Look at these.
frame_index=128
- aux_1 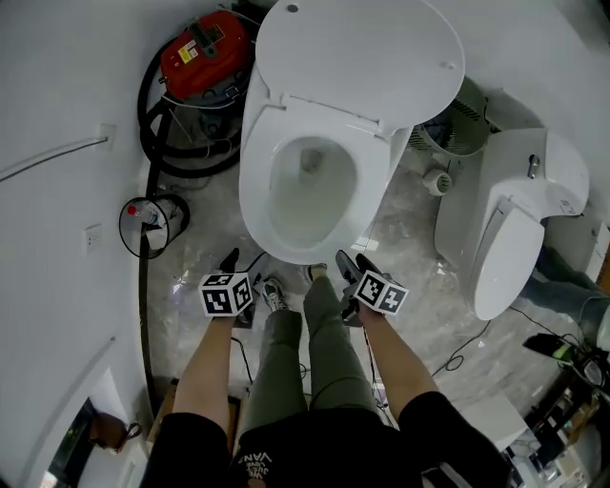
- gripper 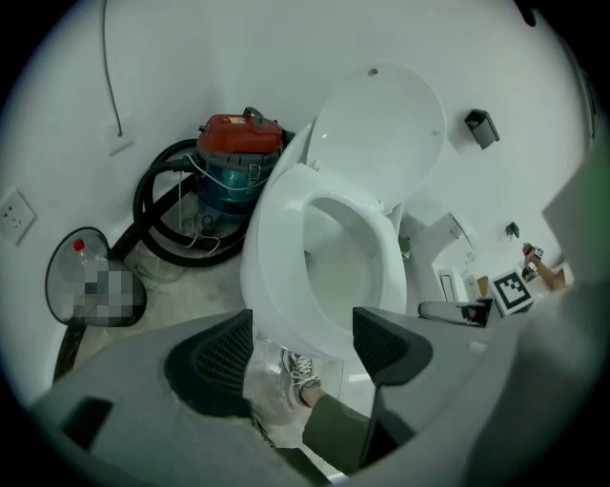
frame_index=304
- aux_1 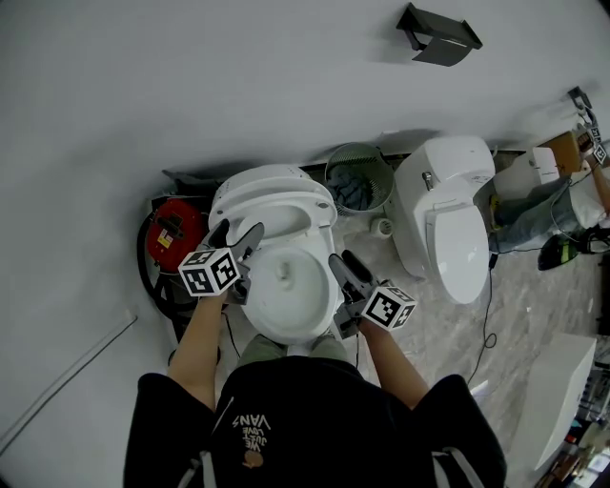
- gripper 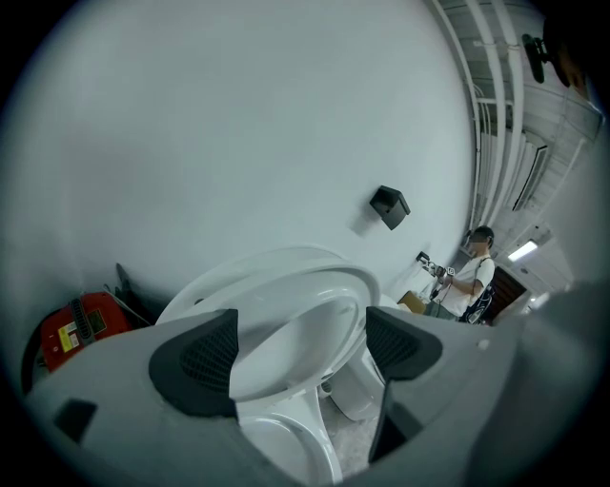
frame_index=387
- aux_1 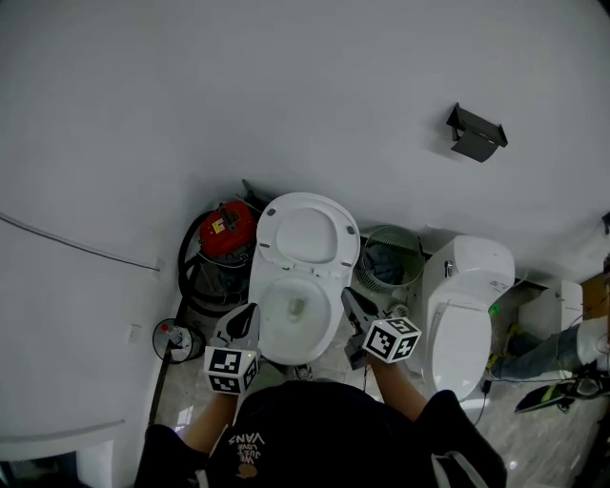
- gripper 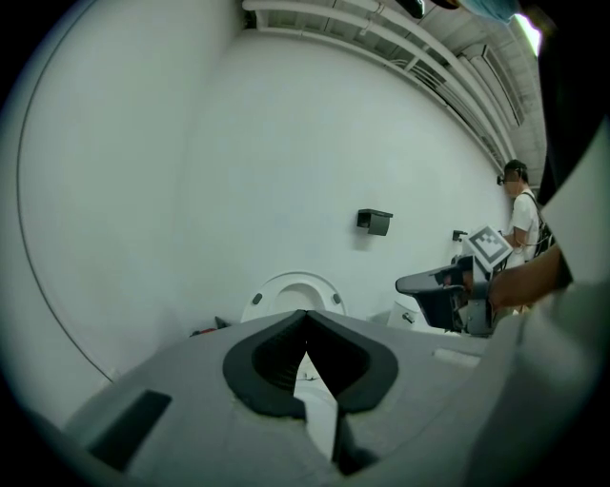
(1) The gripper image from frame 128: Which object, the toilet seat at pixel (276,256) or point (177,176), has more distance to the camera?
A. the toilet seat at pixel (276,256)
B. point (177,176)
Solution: B
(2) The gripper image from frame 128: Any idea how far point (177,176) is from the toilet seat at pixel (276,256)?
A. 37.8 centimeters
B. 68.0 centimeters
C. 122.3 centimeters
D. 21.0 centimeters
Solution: B
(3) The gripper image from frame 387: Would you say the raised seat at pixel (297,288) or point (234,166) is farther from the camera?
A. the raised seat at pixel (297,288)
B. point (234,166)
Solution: B
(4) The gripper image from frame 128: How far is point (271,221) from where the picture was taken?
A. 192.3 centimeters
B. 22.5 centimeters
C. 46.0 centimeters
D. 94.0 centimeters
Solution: B
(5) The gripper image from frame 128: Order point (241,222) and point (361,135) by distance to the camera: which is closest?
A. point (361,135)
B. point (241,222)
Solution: A
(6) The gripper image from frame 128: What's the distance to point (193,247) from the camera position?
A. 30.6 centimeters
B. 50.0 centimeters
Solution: B
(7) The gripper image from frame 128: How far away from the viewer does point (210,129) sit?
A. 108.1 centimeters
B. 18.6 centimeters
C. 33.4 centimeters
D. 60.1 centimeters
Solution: C
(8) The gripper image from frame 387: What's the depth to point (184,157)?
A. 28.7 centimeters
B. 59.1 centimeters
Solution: B
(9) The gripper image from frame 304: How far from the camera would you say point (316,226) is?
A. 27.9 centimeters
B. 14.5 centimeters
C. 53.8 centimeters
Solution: C
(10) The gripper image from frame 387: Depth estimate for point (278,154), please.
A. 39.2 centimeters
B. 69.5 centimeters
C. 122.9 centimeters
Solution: B
